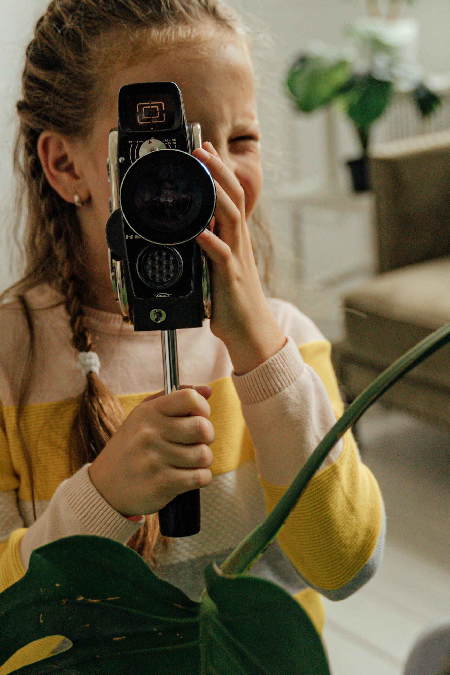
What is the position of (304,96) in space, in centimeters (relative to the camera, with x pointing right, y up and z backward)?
(21, 63, -291)

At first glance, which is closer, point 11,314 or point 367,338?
point 11,314

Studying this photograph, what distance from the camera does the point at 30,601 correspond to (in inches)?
17.3

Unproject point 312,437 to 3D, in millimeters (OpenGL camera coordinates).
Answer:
(59, -66, -742)

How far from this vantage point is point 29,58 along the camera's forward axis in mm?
933

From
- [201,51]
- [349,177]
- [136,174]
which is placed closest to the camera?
[136,174]

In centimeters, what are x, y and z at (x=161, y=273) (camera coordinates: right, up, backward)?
(-3, 3, -60)

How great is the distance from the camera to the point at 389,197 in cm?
258

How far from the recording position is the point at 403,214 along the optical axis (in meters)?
2.60

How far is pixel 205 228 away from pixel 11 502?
1.19 ft

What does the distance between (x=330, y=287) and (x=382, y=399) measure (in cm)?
95

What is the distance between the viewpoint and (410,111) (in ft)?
11.7

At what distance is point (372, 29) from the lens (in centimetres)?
299

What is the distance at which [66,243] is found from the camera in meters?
0.93

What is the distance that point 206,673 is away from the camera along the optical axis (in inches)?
17.3

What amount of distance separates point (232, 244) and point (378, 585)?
1.66 m

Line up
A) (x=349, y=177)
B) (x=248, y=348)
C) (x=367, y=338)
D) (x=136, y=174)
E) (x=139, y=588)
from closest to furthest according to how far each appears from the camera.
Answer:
1. (x=139, y=588)
2. (x=136, y=174)
3. (x=248, y=348)
4. (x=367, y=338)
5. (x=349, y=177)

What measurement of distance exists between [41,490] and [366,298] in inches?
69.0

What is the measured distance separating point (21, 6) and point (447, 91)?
183 cm

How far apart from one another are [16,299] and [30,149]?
131 mm

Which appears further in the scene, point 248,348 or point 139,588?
point 248,348

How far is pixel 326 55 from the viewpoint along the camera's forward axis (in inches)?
116
